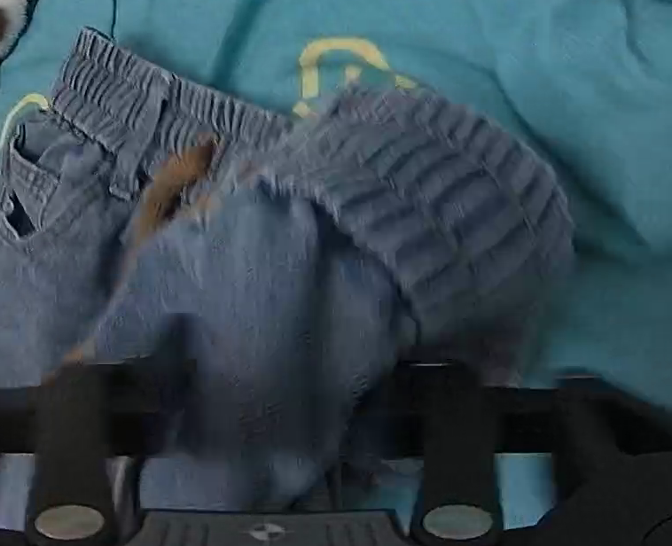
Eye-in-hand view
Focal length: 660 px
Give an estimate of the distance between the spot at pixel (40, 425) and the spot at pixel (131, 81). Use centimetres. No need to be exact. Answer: 23 cm
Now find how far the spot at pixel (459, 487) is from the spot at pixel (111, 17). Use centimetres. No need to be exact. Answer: 36 cm
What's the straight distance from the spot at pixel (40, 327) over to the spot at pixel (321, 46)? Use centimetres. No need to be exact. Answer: 17 cm
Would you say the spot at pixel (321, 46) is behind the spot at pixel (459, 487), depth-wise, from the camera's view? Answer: Yes
